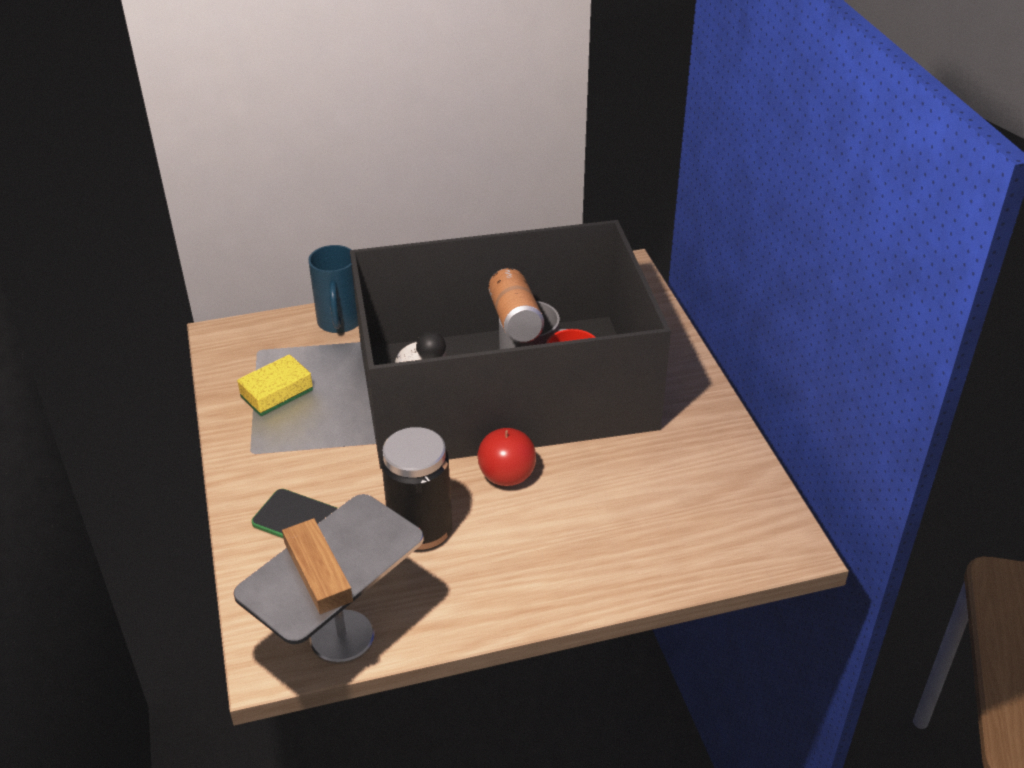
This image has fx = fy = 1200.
(1) Tell me the distance from the viewpoint to the ball @ [430, 345]. (in meters) Round it.
Solution: 1.6 meters
(2) Please tell me the depth of the mug @ [333, 288] as seen from the camera. (in meters) Round it.
Solution: 1.7 meters
(3) Estimate the distance from the camera to the block @ [317, 566]. (in meters) Round it.
Solution: 1.2 meters
(4) Which lies at the greater depth: the point at [335, 207] or the can @ [516, 306]?
Solution: the point at [335, 207]
(5) When you look at this picture and think about how far things are from the camera, which would you say is nearer, the point at [269, 539] or the point at [184, 368]?
Solution: the point at [269, 539]
(6) Measure the ball @ [430, 345] to the point at [184, 368], straight line. (in meters) Round it.
Solution: 1.7 meters
